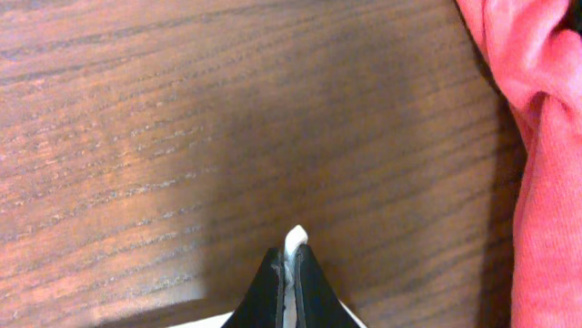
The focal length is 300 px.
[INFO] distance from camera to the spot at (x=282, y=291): 6.9 centimeters
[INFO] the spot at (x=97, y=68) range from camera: 10.5 centimeters
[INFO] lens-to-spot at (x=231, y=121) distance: 10.3 centimeters
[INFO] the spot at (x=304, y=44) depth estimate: 10.5 centimeters
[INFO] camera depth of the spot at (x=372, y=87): 10.4 centimeters
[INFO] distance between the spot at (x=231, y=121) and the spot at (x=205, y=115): 0.9 centimeters
